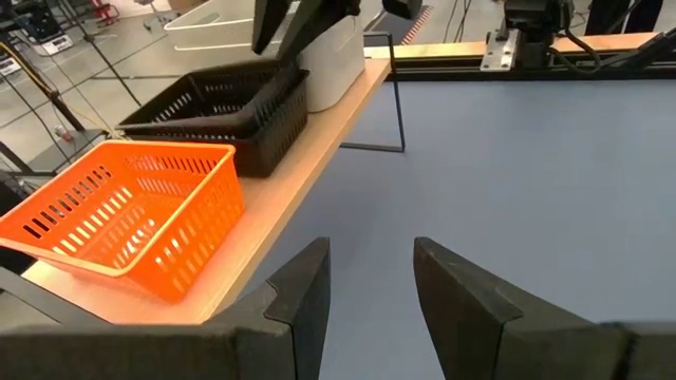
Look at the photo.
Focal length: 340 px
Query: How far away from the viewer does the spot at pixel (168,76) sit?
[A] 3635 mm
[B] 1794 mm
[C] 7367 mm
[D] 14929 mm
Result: A
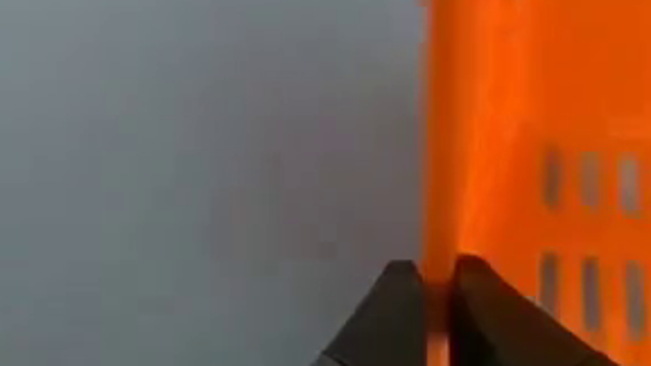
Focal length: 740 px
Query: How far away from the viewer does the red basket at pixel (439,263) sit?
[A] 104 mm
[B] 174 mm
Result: A
